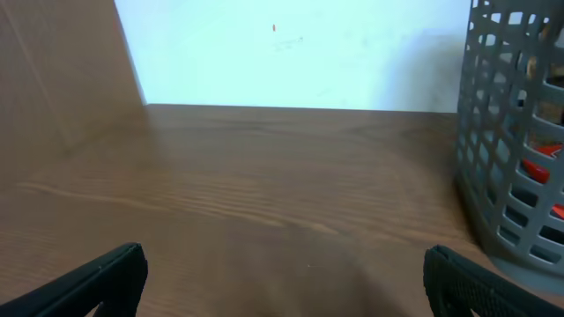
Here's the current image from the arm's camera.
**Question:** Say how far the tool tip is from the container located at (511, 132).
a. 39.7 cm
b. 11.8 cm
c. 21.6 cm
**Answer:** c

